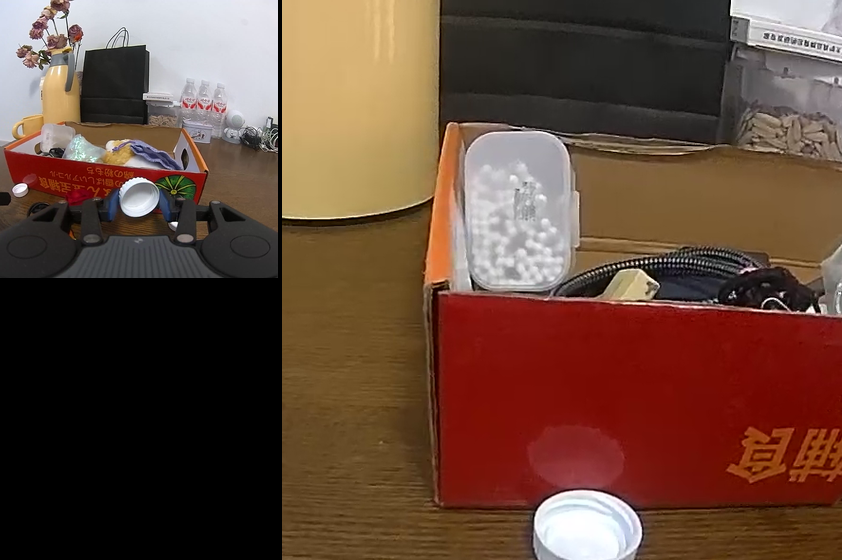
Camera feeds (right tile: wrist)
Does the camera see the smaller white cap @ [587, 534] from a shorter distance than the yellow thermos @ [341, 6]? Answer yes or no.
yes
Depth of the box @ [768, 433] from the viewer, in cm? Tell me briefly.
Along the camera's viewing axis, the box @ [768, 433] is 19.8cm out.
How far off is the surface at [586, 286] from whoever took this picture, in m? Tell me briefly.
Seen from the camera, the surface at [586, 286] lies at a depth of 0.287m.
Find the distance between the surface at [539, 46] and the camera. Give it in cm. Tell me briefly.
The surface at [539, 46] sits 54.5cm from the camera.
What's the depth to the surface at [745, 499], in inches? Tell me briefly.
From where the picture was taken, the surface at [745, 499] is about 8.3in away.
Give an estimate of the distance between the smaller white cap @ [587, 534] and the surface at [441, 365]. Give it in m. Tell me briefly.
From the smaller white cap @ [587, 534] to the surface at [441, 365] it is 0.061m.
